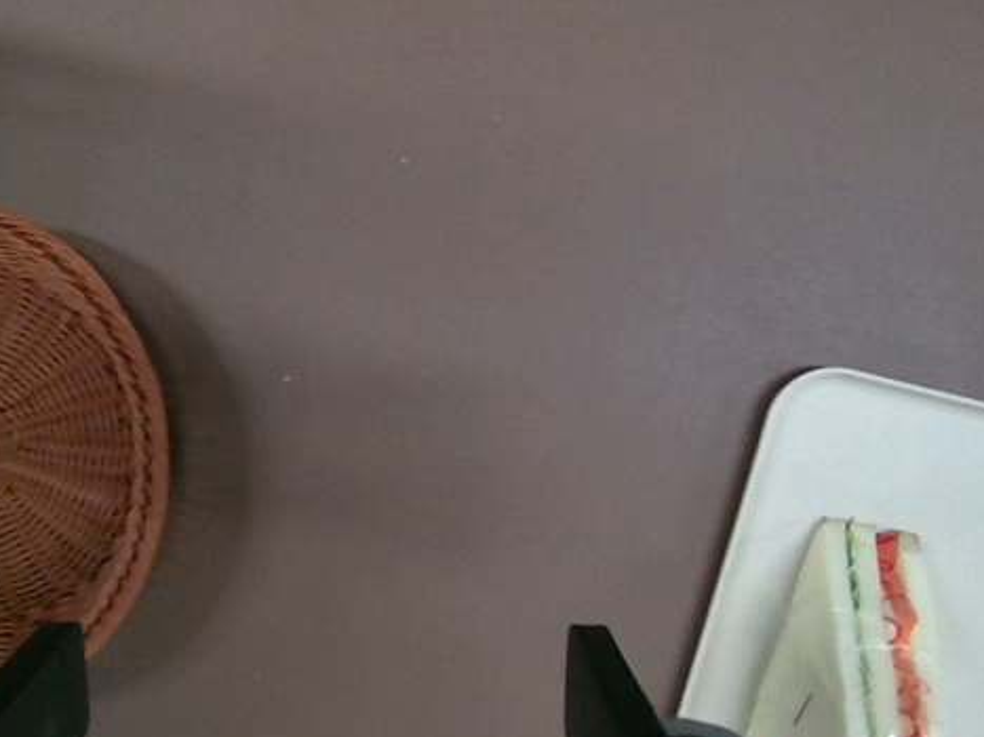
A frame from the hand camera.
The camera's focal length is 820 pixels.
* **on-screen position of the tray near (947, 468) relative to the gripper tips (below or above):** above
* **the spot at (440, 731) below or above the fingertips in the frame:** below
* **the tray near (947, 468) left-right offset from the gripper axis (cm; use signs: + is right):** 30.5
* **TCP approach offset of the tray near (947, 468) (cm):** 25.9
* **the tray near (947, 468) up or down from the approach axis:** down
